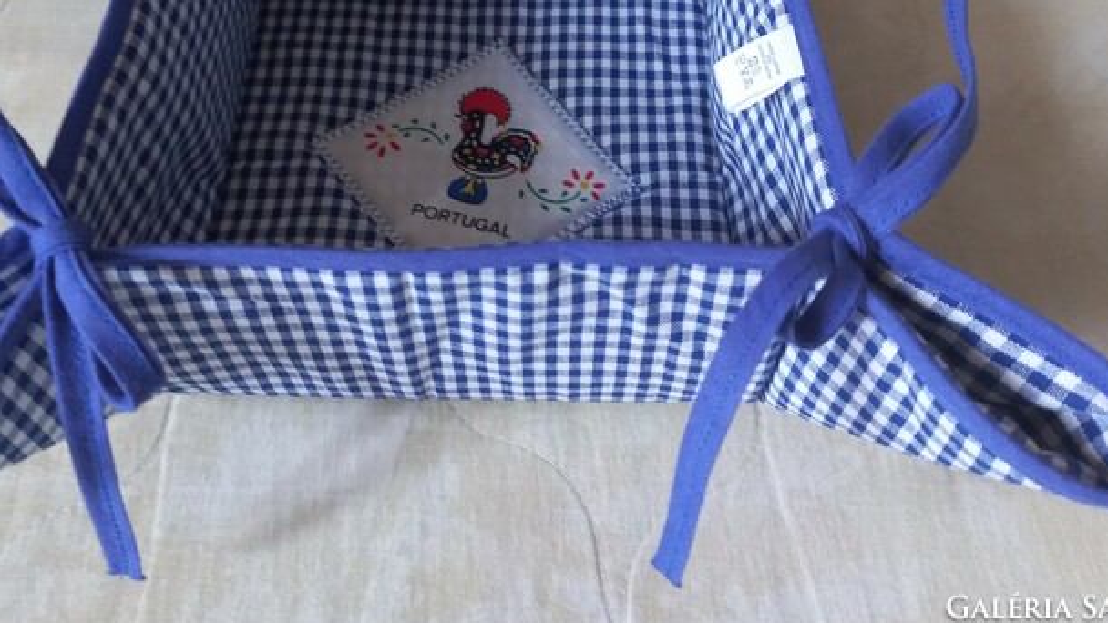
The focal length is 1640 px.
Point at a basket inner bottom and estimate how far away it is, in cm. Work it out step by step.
Pixel: (438, 30)
Opposite edges: (241, 99), (707, 84)
Apparent span = √((707 − 241)² + (99 − 84)²) = 466 px
Real span ≈ 18.0 cm
Distance = focal length × real span ÷ apparent span = 1640 × 18.0 ÷ 466 = 63.3 cm
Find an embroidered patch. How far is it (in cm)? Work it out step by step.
Pixel: (474, 159)
Opposite edges: (318, 148), (638, 188)
Apparent span = √((638 − 318)² + (188 − 148)²) = 322 px
Real span ≈ 12.1 cm
Distance = focal length × real span ÷ apparent span = 1640 × 12.1 ÷ 322 = 61.6 cm
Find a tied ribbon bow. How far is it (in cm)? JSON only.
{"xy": [828, 263], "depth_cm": 46.5}
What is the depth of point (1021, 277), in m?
0.60
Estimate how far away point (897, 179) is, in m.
0.47
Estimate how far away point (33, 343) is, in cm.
47.1
